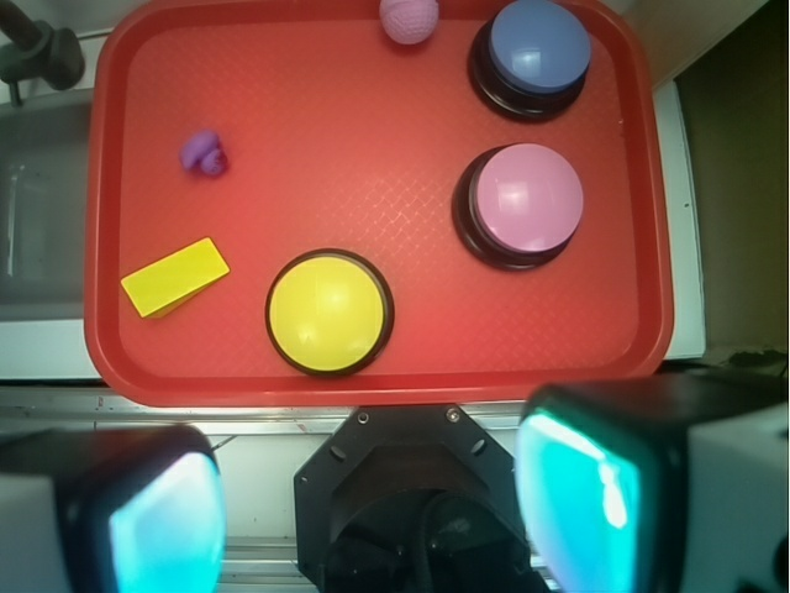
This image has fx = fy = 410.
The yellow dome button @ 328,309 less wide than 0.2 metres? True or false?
True
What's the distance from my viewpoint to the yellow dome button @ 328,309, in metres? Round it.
0.25
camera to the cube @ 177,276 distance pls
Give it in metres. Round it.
0.27
